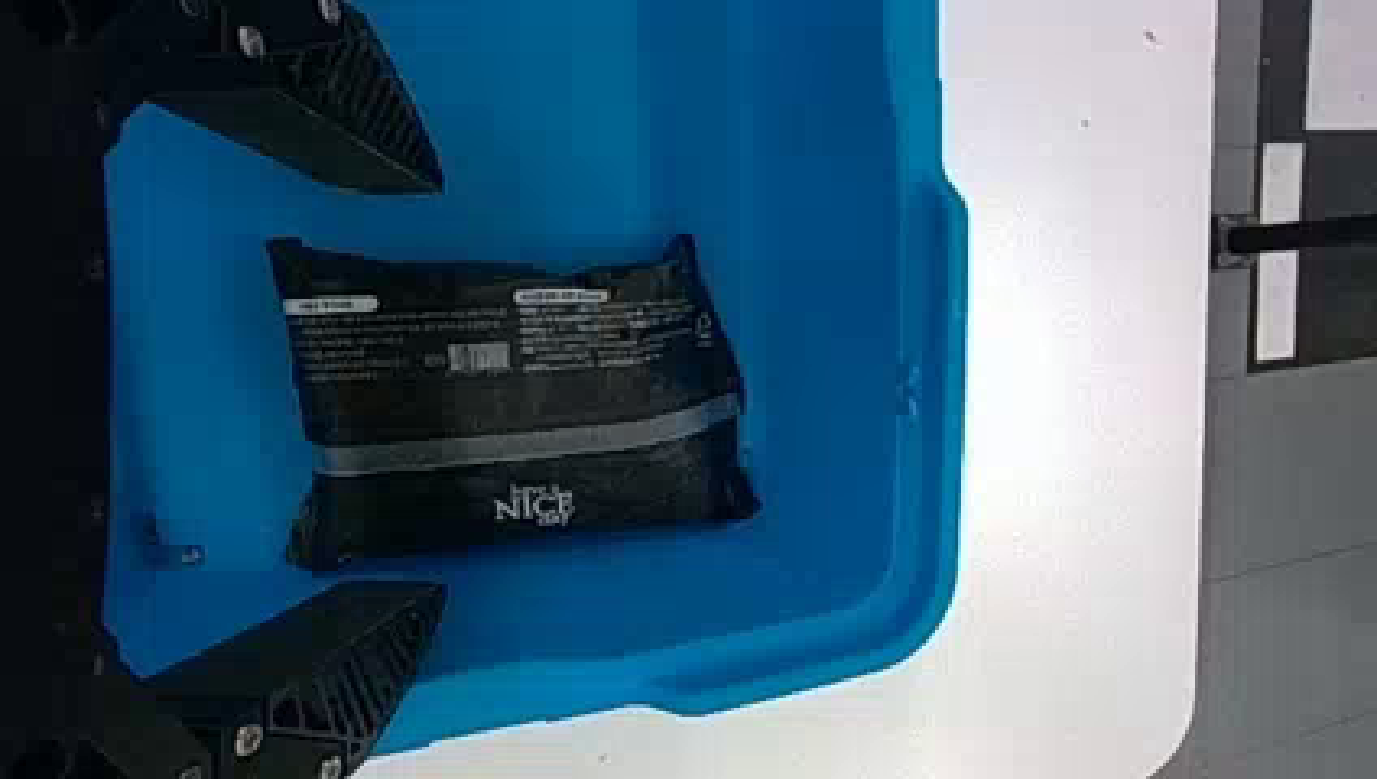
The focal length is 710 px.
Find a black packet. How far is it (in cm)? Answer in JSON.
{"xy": [524, 394], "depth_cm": 18.3}
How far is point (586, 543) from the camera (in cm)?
20.4
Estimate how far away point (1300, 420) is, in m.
1.394
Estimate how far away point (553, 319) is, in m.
0.180
